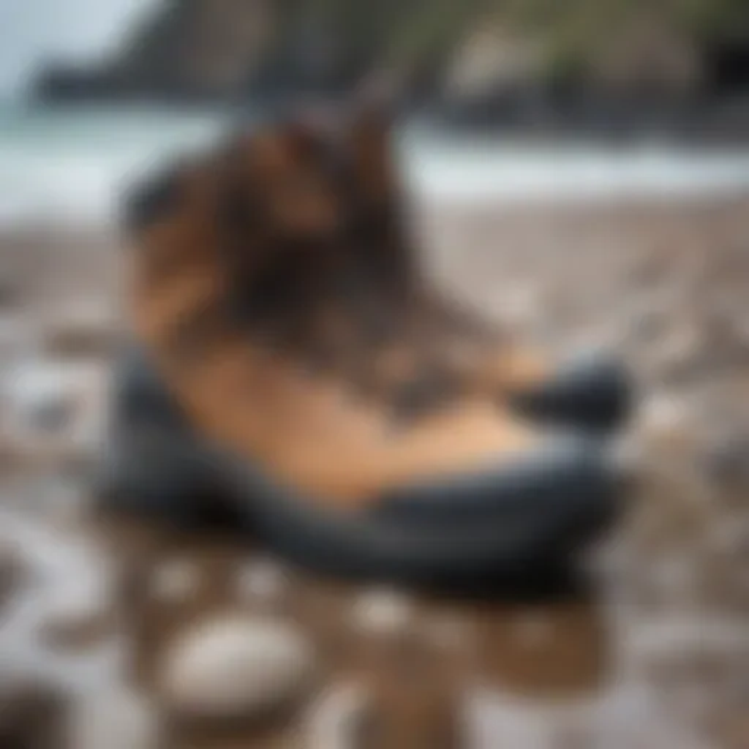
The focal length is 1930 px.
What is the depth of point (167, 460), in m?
1.048
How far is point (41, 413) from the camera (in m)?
1.054
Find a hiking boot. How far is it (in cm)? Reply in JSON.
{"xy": [321, 395], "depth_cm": 101.2}
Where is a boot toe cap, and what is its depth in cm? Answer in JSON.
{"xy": [524, 498], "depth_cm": 94.4}
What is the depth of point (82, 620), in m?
0.957
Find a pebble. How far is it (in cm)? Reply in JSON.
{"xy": [236, 669], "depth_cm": 88.9}
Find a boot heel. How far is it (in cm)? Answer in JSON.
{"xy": [154, 457], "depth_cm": 104.3}
